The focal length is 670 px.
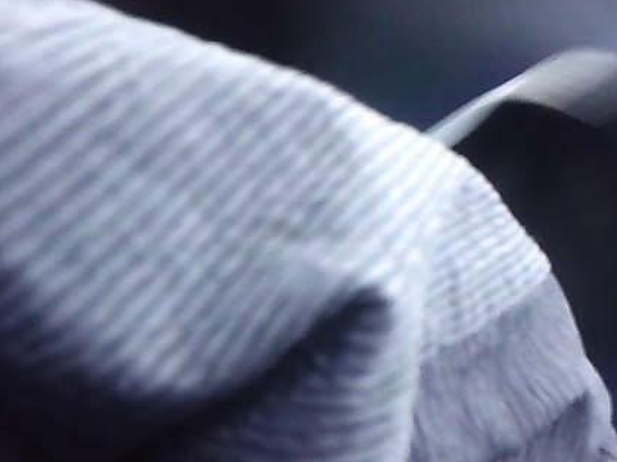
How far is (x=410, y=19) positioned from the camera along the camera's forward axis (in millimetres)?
425

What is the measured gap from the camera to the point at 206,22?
0.343 m

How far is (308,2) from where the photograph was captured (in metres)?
0.375

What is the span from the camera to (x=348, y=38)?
40.5cm

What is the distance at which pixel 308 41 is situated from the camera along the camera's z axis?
39.0 cm

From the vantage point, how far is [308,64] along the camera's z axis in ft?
1.309
